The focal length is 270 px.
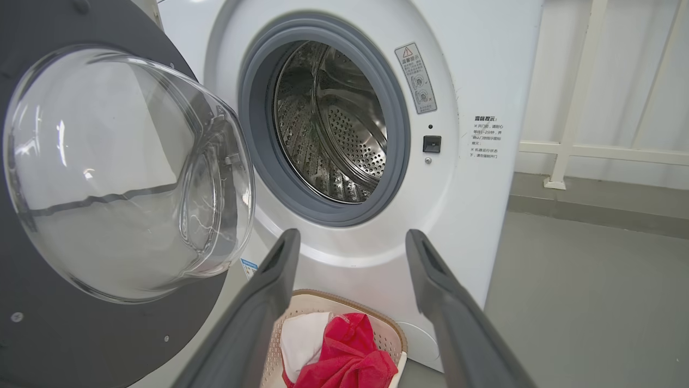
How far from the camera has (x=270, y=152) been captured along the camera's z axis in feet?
1.837

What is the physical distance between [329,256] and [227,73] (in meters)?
0.383

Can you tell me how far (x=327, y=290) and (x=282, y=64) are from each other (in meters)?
0.448

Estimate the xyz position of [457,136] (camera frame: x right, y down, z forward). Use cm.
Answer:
(13.3, -6.7, 31.9)

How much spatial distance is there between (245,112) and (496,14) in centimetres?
40.5

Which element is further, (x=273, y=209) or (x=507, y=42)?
(x=273, y=209)

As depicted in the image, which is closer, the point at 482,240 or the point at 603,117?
the point at 482,240

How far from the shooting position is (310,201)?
546mm

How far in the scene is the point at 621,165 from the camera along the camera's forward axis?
1.019m

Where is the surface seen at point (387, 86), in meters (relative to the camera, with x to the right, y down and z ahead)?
(0.054, -0.134, 0.346)

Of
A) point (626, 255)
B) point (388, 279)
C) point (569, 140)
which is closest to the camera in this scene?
point (388, 279)

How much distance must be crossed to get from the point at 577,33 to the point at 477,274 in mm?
1099

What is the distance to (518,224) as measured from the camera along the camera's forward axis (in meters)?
0.972

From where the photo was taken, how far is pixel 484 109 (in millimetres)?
287

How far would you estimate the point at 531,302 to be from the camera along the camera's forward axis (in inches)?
25.61

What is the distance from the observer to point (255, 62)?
43.9 cm

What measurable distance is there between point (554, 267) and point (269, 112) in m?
0.883

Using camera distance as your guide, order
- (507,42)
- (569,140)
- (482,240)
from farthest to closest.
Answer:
(569,140), (482,240), (507,42)

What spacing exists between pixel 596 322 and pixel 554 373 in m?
0.202

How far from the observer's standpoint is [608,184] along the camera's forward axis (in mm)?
1033

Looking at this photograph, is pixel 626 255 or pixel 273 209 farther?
pixel 626 255

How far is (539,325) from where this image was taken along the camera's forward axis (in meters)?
0.587

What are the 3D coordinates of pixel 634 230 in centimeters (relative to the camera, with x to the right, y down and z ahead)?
(99.4, 12.2, 86.3)
